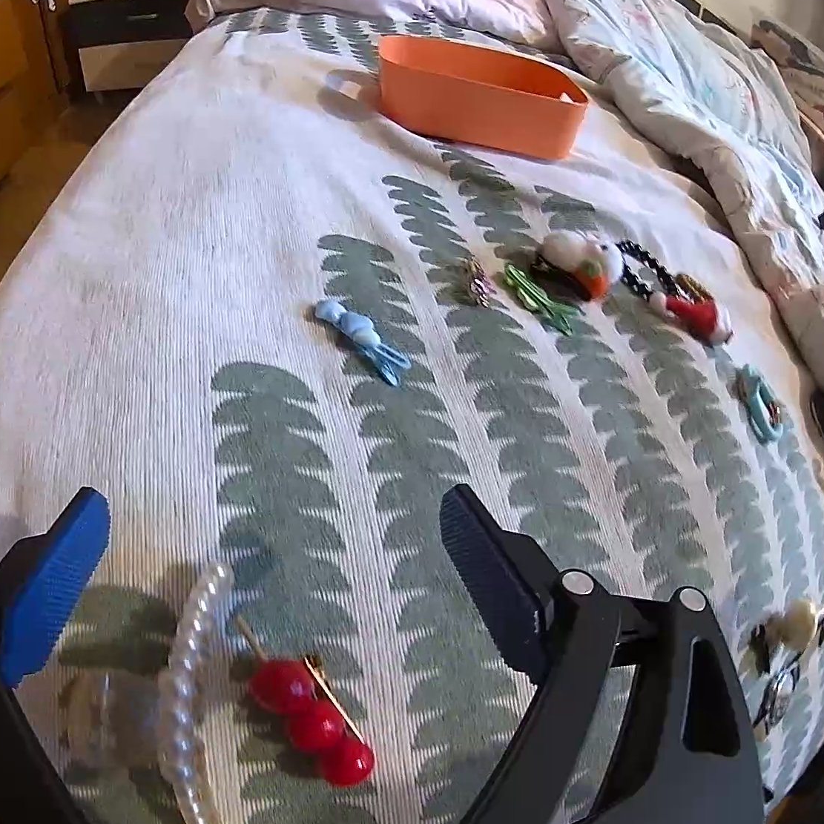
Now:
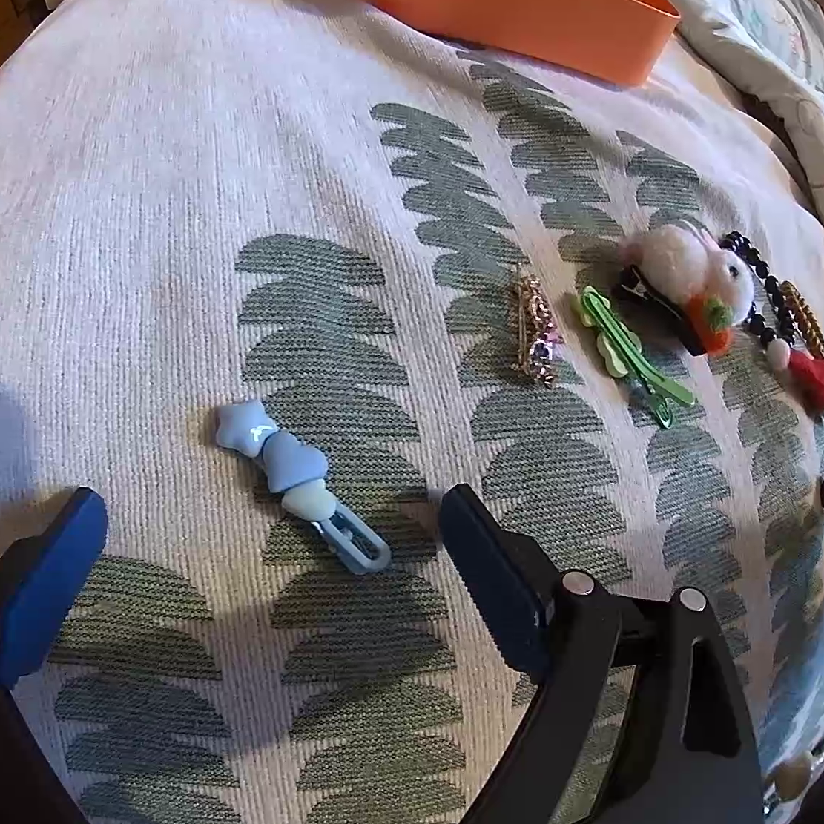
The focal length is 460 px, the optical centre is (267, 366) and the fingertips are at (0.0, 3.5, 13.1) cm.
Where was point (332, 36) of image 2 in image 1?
[355, 133]
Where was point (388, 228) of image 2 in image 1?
[395, 235]
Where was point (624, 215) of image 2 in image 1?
[539, 234]
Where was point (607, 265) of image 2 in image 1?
[526, 259]
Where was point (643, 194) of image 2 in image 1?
[554, 222]
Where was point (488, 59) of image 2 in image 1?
[454, 148]
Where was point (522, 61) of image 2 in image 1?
[478, 149]
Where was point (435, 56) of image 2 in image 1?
[420, 147]
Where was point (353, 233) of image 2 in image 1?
[375, 236]
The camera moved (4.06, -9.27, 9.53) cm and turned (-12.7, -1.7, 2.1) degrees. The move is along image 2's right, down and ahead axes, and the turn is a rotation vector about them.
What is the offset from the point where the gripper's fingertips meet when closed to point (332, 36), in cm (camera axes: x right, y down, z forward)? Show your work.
Same point in image 1: (355, 133)
Lens distortion: too large to triangulate
Depth ≈ 19.1 cm
Right of the camera ≈ 3.4 cm
Down from the camera ≈ -17.0 cm
Offset = (right, down, depth) − fingertips = (3.4, -17.0, 19.1) − (0.0, 3.5, 13.1) = (3.4, -20.5, 6.0) cm
Would the fingertips close on that exact spot? no
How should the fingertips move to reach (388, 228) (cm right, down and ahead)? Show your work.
Same point in image 1: (395, 235)
Lens distortion: small
With the camera's turn undone = (395, 235) rotated by (12.7, 1.7, -2.1) degrees = (416, 108)
Shift in y = 108 − 228 = -120 px
Pixels from centre = 108 − 366 = -258 px
Depth = (focal length × move down − pixels from centre × move ahead) ÷ shift = (460 × (-9.27) − (-258) × 9.53) ÷ (-120) = (-4264.2 − (-2458.74)) ÷ (-120) = -1805.46 ÷ (-120) = 15.0 cm
Right of the camera ≈ 4.2 cm
Down from the camera ≈ -4.8 cm
Offset = (right, down, depth) − fingertips = (4.2, -4.8, 15.0) − (0.0, 3.5, 13.1) = (4.2, -8.3, 1.9) cm
Would the fingertips close on that exact spot? no
